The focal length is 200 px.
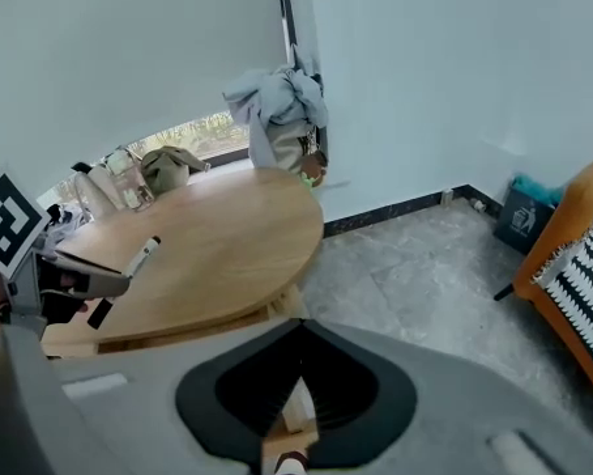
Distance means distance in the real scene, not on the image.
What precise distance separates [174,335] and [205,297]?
0.079m

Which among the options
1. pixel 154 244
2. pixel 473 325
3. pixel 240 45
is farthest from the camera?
pixel 240 45

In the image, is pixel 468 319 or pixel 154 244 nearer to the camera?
pixel 154 244

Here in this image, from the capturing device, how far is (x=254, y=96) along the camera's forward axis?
54.4 centimetres

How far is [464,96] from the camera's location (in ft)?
2.021

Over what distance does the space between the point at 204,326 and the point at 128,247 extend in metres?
0.316

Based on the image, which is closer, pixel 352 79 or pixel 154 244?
pixel 154 244

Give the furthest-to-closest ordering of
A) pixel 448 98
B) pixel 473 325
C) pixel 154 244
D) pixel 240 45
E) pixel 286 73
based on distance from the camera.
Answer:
pixel 448 98, pixel 240 45, pixel 473 325, pixel 286 73, pixel 154 244

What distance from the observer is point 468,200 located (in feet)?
3.256

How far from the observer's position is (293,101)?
47.1cm

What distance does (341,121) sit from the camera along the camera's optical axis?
24.27 inches

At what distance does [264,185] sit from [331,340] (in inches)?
17.80

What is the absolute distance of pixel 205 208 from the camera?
1.468ft

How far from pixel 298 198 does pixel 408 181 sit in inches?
28.76

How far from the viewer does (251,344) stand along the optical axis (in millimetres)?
82

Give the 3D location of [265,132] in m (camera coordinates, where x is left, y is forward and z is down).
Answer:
(0.091, 0.518, -0.298)

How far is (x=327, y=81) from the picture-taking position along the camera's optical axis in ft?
1.703

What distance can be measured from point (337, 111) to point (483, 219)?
40.45 inches

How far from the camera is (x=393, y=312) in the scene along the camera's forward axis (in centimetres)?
62.9

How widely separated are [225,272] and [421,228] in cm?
96.3

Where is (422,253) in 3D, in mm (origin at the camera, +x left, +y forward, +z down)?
(-560, 786, 77)

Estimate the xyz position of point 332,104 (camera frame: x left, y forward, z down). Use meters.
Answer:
(-0.118, 0.571, -0.446)

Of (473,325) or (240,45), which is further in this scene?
(240,45)
